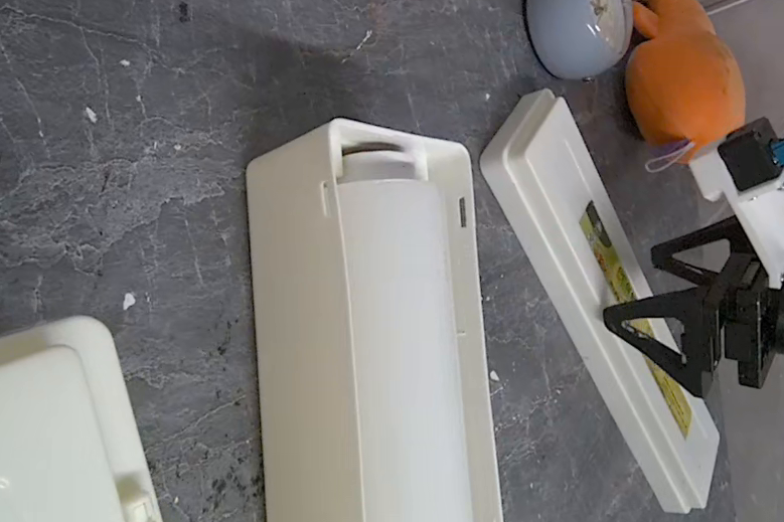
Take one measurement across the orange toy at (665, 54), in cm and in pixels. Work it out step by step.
Actual size ≈ 8.9 cm
Edges: (626, 80), (712, 24)
Apparent size = √((712 - 626)² + (80 - 24)²) = 103 px
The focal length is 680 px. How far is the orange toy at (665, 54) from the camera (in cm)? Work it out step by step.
Distance = focal length × actual size / apparent size = 680 × 8.9 / 103 = 58.8 cm
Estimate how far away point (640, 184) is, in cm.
62.8
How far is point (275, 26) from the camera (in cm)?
33.5
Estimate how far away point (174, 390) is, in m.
0.270
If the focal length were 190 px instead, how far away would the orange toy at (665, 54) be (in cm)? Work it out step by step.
Distance = focal length × actual size / apparent size = 190 × 8.9 / 103 = 16.4 cm
